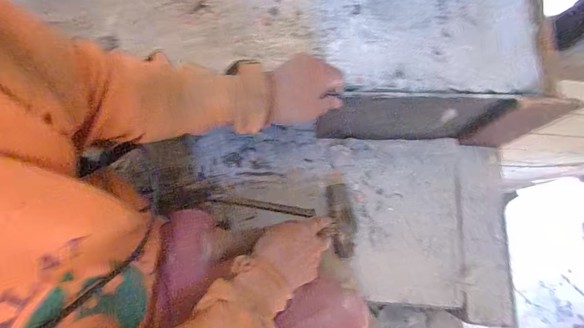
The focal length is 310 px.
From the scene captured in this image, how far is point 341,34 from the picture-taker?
43.7cm

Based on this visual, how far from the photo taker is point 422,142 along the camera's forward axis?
0.567m

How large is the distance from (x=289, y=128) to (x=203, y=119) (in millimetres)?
236

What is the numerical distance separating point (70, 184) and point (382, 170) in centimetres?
47.0

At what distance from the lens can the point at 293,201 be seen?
0.552 metres

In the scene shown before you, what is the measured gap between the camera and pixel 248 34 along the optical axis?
17.22 inches

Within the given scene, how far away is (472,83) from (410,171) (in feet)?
0.640

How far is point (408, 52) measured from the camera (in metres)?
0.428

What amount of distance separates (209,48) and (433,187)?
44.3 centimetres

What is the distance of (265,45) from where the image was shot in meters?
0.435

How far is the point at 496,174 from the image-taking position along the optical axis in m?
0.534

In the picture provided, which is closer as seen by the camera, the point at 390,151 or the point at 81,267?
the point at 81,267

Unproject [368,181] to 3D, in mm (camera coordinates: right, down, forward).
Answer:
(139, 33, 559)

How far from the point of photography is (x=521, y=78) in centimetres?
41.0

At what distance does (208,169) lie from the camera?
1.857 feet

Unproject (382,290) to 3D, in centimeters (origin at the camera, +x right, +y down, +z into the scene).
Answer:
(15.2, 21.2, 51.5)

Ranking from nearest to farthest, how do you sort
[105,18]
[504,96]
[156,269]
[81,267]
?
[81,267]
[156,269]
[504,96]
[105,18]

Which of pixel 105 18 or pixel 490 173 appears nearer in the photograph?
pixel 105 18

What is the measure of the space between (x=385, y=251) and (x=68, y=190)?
468 mm

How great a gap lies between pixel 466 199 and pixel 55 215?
57.2 cm

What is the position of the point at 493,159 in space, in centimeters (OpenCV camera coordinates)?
(35.5, -0.7, 54.1)

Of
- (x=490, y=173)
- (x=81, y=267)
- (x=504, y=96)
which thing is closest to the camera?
(x=81, y=267)

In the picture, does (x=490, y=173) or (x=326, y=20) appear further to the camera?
(x=490, y=173)
